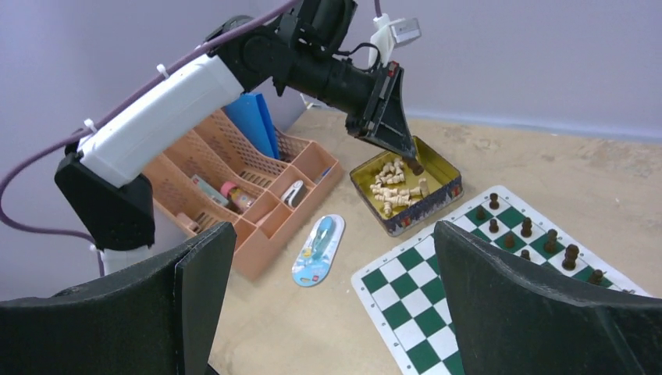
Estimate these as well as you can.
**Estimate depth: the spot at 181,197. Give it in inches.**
33 inches

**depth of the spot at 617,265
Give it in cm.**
48 centimetres

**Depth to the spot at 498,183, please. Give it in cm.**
64 centimetres

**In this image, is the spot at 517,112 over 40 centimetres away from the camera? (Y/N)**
Y

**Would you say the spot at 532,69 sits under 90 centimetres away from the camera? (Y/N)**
Y

